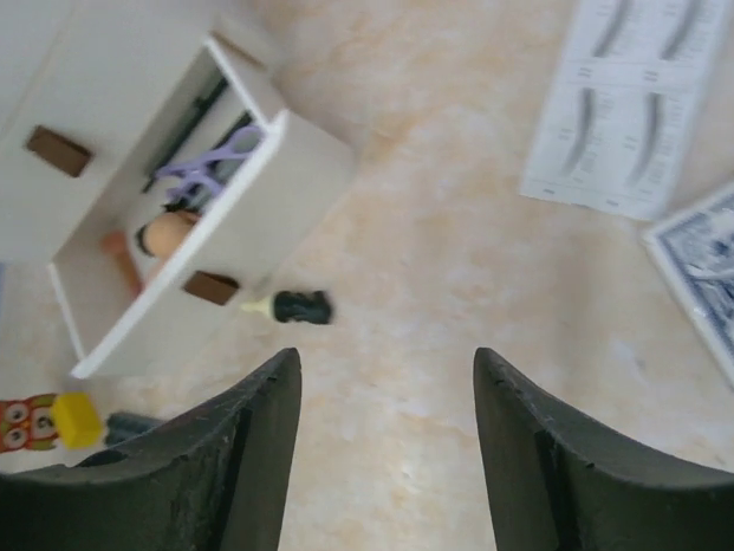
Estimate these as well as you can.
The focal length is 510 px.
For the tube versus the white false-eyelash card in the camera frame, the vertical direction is down.
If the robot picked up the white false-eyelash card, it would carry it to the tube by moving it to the left in the frame.
